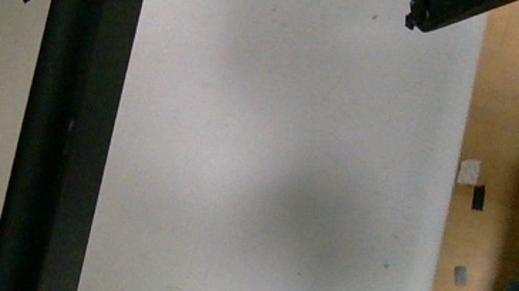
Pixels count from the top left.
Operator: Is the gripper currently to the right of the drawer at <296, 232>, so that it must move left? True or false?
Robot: false
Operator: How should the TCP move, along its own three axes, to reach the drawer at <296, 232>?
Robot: 2.6 cm right, 7.1 cm down, 10.3 cm forward
